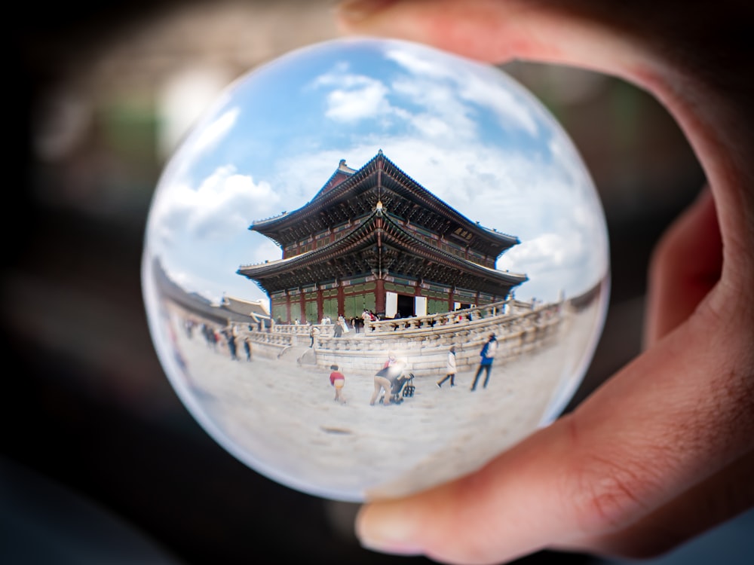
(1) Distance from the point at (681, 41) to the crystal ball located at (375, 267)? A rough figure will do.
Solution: 0.06 m
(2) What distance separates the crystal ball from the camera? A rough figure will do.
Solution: 0.12 m
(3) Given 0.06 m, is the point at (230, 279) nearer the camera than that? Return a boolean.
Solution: False
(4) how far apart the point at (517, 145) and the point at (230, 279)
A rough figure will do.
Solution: 0.05 m
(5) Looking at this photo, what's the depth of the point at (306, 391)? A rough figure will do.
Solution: 0.13 m
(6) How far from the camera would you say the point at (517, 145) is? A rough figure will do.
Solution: 0.13 m
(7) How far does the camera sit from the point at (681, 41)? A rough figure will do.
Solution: 0.12 m
